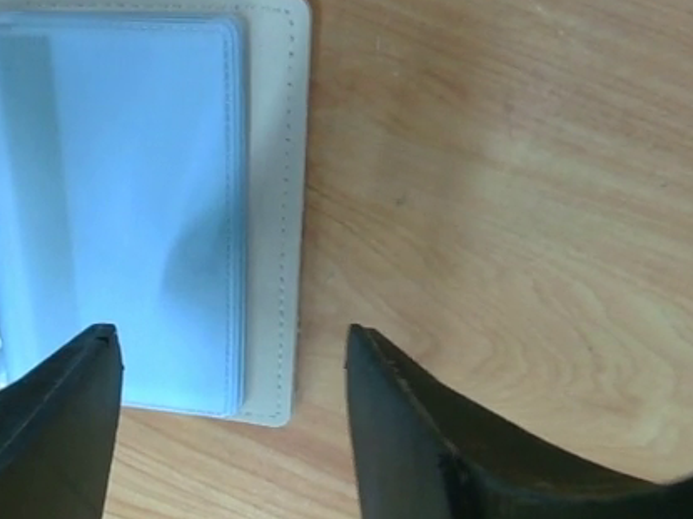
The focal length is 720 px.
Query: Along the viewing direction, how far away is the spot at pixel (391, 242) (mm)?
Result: Around 166 mm
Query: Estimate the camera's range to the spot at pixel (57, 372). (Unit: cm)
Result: Around 10.8 cm
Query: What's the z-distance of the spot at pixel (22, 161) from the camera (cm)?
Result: Around 15.3 cm
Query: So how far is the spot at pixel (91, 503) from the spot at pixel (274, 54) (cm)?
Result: Around 9.5 cm
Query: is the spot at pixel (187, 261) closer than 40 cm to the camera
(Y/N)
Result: Y
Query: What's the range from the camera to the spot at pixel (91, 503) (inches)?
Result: Around 4.4 in
